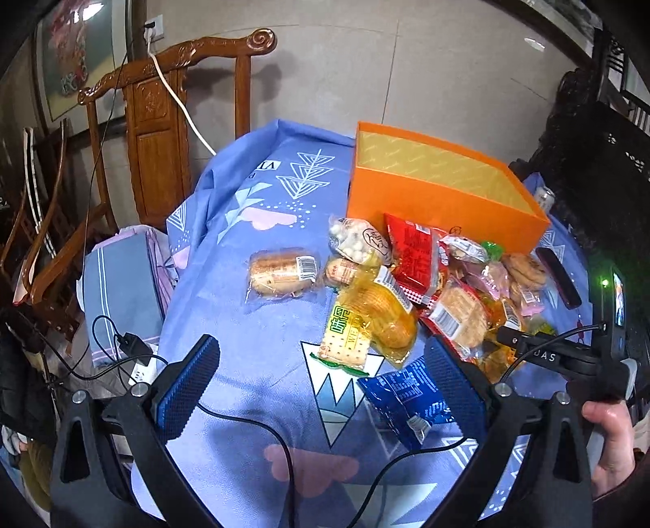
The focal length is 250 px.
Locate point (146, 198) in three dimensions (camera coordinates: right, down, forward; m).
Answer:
(-0.515, -0.204, 0.582)

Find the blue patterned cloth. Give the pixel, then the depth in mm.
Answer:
[252, 333], 262 mm

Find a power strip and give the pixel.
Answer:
(138, 366)

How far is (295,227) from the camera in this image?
1.248 ft

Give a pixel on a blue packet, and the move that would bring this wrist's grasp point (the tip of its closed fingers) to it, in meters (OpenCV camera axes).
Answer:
(406,398), offset (0.075, 0.080, 0.057)

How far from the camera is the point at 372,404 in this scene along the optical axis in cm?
22.0

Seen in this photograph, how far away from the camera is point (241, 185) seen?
1.581 ft

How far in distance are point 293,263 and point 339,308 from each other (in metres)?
0.071

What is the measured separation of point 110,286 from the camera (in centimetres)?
45.1

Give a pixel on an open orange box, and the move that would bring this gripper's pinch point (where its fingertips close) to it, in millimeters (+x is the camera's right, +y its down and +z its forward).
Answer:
(427,203), offset (139, -119, 170)

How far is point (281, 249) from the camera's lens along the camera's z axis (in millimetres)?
335

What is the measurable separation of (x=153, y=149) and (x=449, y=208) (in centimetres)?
69.1

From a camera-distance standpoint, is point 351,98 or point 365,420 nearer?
point 365,420

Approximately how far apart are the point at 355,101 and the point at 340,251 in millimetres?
465

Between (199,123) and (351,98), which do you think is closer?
(351,98)

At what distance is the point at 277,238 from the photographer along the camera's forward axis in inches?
14.24

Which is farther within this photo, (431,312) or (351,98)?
(351,98)

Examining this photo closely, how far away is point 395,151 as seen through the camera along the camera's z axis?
0.456 m

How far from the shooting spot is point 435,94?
1.556ft

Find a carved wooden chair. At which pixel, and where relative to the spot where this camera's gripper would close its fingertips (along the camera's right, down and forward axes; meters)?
(163,122), offset (-0.399, -0.400, 0.325)

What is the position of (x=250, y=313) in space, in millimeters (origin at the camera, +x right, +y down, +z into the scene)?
(-83, 53, 279)

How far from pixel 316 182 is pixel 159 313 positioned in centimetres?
46.1

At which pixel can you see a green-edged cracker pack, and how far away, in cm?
(345, 341), 24.6 cm
